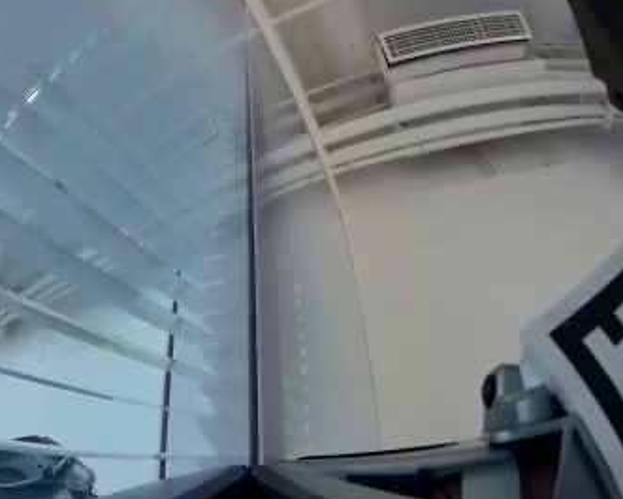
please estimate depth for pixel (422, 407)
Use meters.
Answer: approx. 1.19 m
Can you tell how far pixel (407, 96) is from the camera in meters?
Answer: approx. 1.64 m
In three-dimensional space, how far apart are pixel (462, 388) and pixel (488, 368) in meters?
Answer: approx. 0.17 m
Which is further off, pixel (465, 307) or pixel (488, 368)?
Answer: pixel (465, 307)
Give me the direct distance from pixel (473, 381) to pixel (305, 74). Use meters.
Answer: approx. 2.08 m
